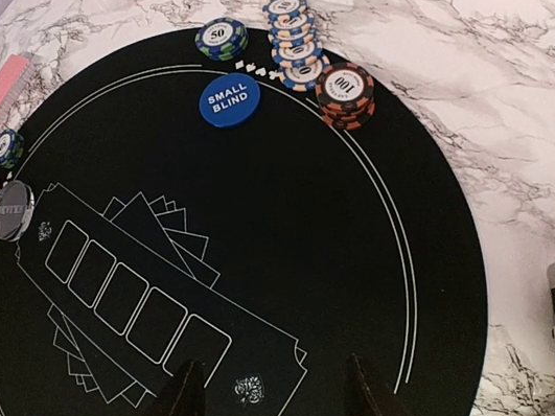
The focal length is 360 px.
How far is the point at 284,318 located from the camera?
0.214m

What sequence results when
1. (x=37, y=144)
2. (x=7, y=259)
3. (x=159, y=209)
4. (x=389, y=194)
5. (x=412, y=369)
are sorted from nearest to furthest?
(x=412, y=369), (x=389, y=194), (x=159, y=209), (x=7, y=259), (x=37, y=144)

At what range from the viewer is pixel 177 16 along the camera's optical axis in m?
0.318

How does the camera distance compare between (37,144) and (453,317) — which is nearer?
(453,317)

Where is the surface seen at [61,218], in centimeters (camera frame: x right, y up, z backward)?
(-18.6, -1.1, -27.2)

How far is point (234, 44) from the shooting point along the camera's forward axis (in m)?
0.269

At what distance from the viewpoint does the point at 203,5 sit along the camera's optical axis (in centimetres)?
31.4

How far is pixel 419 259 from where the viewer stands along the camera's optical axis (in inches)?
8.15

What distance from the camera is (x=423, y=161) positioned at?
22.3 centimetres

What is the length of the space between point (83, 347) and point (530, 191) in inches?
13.45

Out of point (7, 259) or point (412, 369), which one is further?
point (7, 259)

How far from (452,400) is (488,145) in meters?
0.168

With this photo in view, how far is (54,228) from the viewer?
0.271 m

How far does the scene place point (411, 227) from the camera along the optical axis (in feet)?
0.701

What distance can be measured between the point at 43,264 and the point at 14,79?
0.242m

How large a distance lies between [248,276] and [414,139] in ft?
0.467

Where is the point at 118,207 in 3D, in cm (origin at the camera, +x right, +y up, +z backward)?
(-12.3, 0.0, -26.1)

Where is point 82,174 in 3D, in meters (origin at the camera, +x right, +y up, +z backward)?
(-0.169, 0.028, -0.281)

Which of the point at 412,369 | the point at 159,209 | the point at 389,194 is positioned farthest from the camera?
the point at 159,209

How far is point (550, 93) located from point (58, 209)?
421 mm

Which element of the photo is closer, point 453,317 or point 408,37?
point 453,317

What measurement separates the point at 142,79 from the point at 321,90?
16.7cm

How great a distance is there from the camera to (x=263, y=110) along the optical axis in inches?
10.17
